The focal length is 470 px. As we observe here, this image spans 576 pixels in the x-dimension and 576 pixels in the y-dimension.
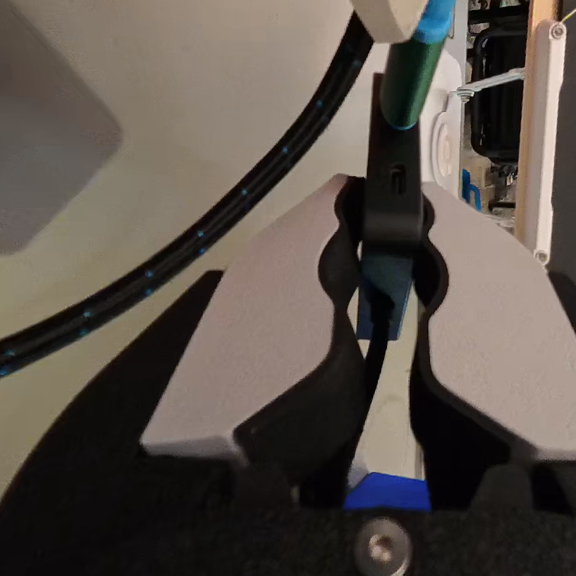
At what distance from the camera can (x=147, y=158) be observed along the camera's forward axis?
0.669 feet

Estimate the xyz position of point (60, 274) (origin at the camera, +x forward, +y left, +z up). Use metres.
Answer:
(0.186, 0.076, 0.007)

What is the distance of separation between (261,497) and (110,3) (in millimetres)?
187

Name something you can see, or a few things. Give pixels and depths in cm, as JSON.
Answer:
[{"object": "small black switch", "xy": [393, 181], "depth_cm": 10.1}]

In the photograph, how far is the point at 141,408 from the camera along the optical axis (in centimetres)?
7.6

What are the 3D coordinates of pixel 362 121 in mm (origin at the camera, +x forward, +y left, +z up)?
(349, -60, 131)

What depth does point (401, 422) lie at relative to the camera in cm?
50.5

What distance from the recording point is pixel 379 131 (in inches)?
4.16

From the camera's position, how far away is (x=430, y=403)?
70 mm

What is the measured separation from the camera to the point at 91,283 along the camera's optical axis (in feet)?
0.64

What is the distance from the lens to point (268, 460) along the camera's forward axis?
70 millimetres

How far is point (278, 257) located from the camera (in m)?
0.10
